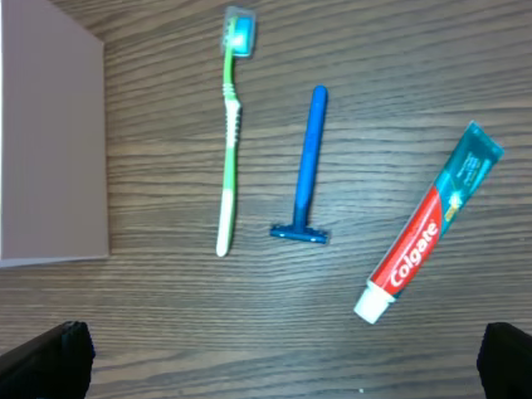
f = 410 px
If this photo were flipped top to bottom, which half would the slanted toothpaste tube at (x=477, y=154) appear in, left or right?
right
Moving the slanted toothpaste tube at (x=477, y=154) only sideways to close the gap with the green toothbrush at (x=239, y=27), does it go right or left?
left
